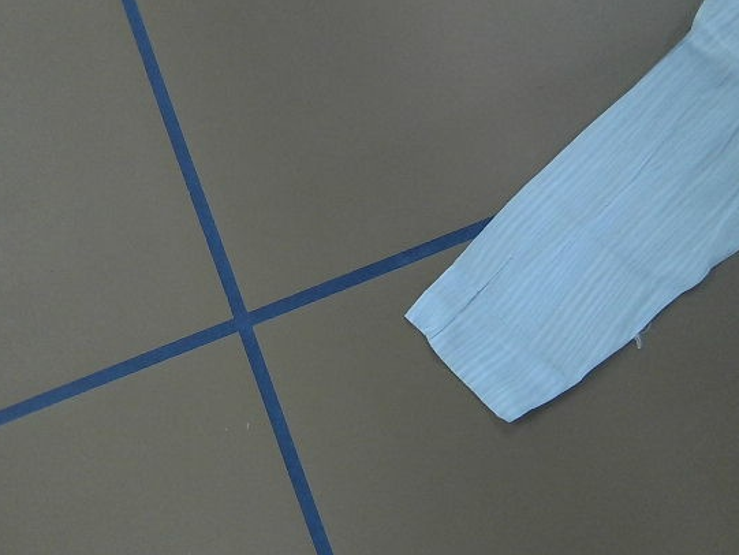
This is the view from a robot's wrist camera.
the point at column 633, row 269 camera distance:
0.434 m
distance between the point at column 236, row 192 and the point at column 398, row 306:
0.143 m
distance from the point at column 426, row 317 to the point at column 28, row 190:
0.307 m
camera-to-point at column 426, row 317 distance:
0.435 m
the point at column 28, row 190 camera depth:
0.465 m
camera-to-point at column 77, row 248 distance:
0.456 m
